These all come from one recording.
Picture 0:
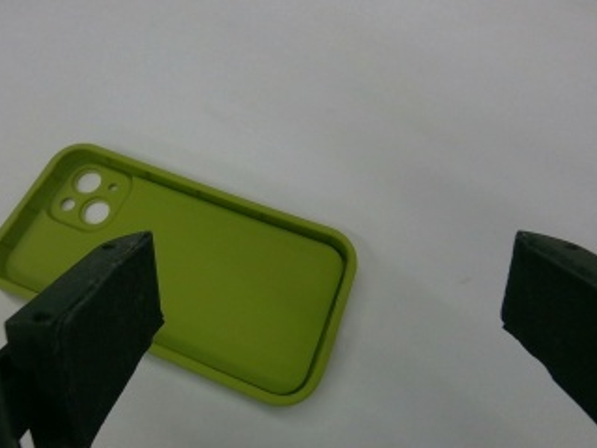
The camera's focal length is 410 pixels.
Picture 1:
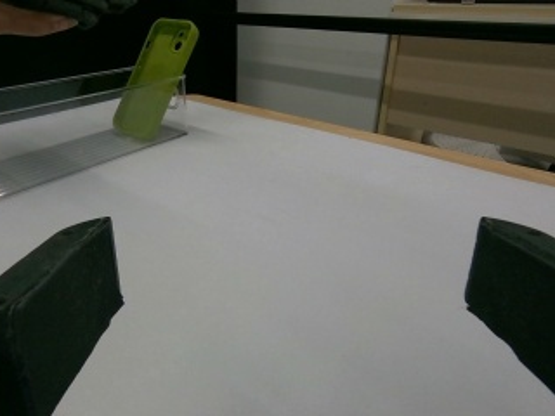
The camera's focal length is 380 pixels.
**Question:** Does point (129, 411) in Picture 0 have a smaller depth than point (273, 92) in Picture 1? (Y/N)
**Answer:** Y

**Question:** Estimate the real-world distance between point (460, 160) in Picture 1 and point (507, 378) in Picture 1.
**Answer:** 0.347 metres

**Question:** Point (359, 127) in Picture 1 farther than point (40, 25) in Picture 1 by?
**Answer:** 1.245 metres

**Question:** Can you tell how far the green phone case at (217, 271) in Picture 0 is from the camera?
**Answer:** 0.183 metres

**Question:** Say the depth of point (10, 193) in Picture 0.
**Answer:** 0.200 metres

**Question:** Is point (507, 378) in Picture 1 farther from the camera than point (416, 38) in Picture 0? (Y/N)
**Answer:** N

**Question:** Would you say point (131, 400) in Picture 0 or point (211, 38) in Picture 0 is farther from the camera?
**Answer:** point (211, 38) in Picture 0

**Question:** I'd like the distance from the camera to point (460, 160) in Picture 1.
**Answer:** 0.480 metres

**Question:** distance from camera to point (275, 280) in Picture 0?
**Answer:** 0.182 metres

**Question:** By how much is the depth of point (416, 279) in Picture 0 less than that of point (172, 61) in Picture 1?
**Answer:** 0.267 metres

